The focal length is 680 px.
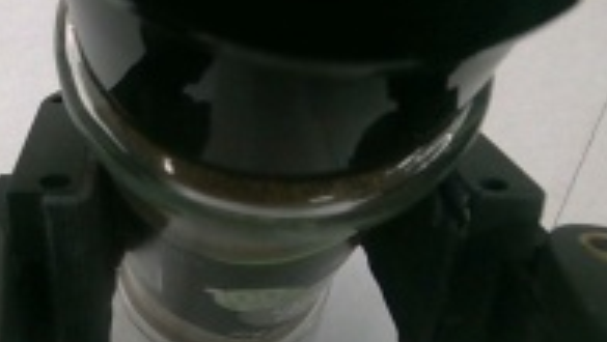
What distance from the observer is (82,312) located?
0.067 meters

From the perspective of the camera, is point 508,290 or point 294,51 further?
point 508,290

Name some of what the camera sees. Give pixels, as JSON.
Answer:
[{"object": "glass jar", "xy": [269, 122]}]

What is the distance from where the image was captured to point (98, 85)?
0.056 metres

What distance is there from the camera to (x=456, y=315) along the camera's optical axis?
0.072 metres

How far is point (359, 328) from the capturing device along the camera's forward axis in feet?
0.442

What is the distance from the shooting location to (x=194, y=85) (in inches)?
1.85

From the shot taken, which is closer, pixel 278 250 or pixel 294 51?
pixel 294 51

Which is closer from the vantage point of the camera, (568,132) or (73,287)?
(73,287)

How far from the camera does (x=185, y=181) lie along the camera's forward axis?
0.057 meters

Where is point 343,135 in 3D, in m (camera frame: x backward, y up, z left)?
(-0.051, 0.003, -0.003)

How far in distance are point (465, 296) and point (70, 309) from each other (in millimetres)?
40

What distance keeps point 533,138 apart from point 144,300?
0.100 m

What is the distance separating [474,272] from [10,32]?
4.91 inches

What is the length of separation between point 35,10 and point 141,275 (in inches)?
3.61

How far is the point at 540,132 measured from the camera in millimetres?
162

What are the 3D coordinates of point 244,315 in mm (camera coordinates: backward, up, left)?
(-90, -19, 8)

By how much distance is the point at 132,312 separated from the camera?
123mm
